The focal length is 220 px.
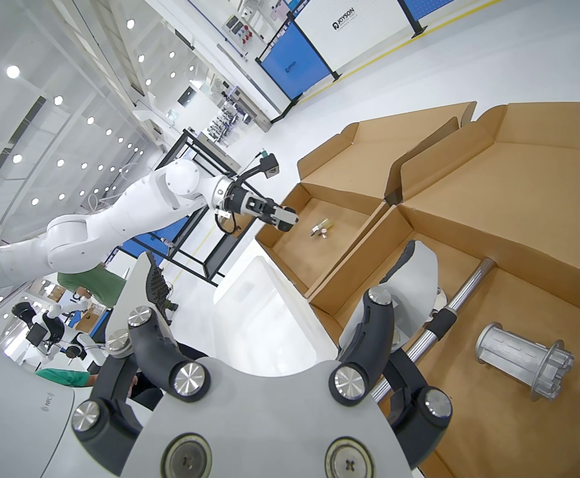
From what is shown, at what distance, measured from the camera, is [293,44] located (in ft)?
10.515

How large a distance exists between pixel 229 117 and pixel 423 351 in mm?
5128

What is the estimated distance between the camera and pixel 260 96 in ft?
12.410

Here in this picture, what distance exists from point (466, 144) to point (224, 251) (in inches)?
53.13

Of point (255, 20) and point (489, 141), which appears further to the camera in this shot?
point (255, 20)

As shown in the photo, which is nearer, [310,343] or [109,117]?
[310,343]

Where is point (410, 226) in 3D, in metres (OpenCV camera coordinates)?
(0.223, 0.007, 0.362)

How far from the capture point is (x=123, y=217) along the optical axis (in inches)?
18.44

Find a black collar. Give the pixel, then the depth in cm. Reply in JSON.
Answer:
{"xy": [442, 323], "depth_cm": 22.4}

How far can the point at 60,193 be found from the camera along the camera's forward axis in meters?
4.147

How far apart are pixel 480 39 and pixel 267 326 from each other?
238.5 centimetres

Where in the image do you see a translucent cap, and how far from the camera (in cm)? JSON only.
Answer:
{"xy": [321, 225], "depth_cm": 52.6}

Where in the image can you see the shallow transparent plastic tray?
(268, 307)

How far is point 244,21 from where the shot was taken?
10.636ft

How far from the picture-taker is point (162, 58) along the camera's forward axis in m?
4.368

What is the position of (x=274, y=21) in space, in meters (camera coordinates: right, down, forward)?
(-0.059, -3.065, 3.257)

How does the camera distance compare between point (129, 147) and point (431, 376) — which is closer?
point (431, 376)

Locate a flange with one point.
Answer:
(521, 361)

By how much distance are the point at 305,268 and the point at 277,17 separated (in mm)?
4133

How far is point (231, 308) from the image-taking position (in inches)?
24.31

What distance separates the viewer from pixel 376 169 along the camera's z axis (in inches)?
17.78
